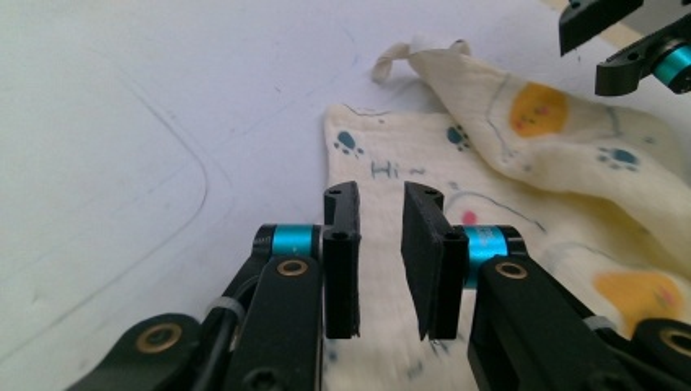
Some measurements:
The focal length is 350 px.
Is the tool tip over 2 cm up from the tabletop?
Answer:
Yes
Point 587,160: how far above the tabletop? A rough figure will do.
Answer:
~4 cm
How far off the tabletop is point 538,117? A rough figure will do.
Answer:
~3 cm
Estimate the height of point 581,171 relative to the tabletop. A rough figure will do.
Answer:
~4 cm
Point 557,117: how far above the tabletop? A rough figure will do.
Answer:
~3 cm
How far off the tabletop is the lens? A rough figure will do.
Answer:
~14 cm
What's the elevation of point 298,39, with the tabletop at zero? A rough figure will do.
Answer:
~0 cm
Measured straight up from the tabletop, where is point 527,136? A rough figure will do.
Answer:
~2 cm
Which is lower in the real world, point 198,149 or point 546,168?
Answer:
Point 198,149
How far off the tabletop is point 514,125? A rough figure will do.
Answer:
~2 cm
